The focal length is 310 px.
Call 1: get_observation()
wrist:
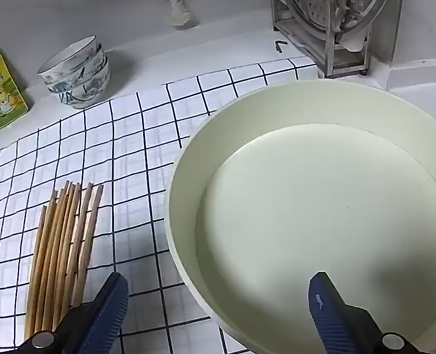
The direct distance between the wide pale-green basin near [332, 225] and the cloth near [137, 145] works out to 27.6 centimeters.
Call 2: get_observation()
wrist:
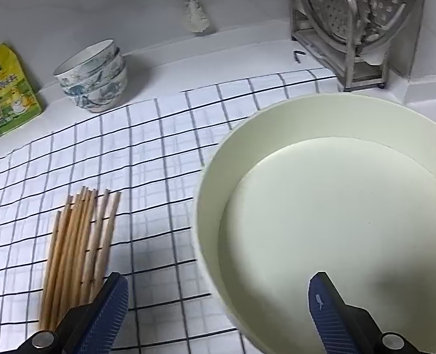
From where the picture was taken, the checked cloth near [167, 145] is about 41.7 centimeters away.
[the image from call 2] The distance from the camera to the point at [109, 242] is 32.7 centimeters.
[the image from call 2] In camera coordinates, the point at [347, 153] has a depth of 32.8 centimeters.
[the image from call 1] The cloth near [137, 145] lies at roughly 41.4 centimeters from the camera.
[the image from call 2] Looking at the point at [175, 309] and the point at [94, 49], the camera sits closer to the point at [175, 309].
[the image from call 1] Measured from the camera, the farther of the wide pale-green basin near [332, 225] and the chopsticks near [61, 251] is the chopsticks.
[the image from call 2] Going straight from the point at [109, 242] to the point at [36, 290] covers 11.3 centimeters.
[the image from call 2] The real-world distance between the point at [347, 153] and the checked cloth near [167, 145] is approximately 23.3 centimeters.
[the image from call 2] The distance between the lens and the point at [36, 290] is 30.0 centimeters.
